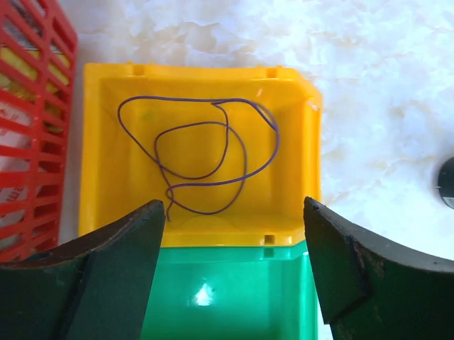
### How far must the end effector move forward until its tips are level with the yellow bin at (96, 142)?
4.5cm

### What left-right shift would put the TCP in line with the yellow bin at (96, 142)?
8.7cm left

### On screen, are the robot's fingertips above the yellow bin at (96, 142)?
no

